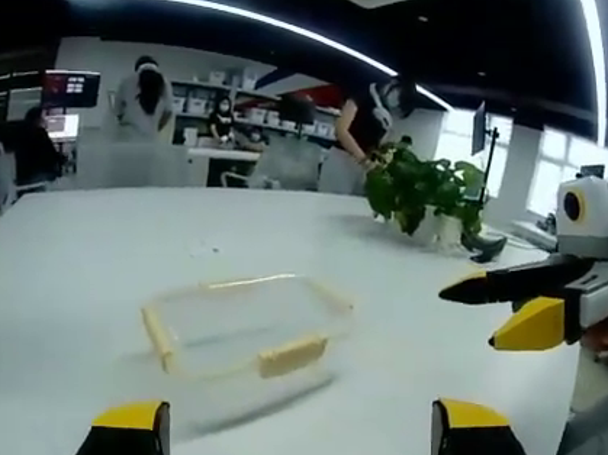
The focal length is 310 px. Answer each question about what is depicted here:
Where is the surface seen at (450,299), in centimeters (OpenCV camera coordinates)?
(13.6, 6.4, 25.6)

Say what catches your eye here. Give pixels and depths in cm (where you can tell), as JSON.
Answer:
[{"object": "white table", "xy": [48, 300]}, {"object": "potted green plant", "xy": [421, 191], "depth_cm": 75.7}, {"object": "clear plastic food container", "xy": [247, 325]}]

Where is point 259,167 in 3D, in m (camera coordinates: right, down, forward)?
(-0.414, -0.558, 2.780)

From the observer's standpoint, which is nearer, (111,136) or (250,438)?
(250,438)

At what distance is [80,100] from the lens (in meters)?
2.263

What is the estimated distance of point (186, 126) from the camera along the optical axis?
5.029 meters

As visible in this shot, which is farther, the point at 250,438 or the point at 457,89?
the point at 457,89

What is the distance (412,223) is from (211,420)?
0.750 meters

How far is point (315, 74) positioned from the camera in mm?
5498

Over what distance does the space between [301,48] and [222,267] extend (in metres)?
5.649

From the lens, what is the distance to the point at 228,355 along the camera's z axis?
0.939 feet

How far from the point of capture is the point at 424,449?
0.645 ft

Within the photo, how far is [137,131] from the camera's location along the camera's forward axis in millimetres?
2078

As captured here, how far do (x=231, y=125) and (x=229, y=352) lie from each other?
485.4cm

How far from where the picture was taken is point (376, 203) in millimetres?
877

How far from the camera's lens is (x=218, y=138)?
4.449 meters

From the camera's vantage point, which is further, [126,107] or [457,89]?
[457,89]

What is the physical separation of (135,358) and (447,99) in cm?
650.5
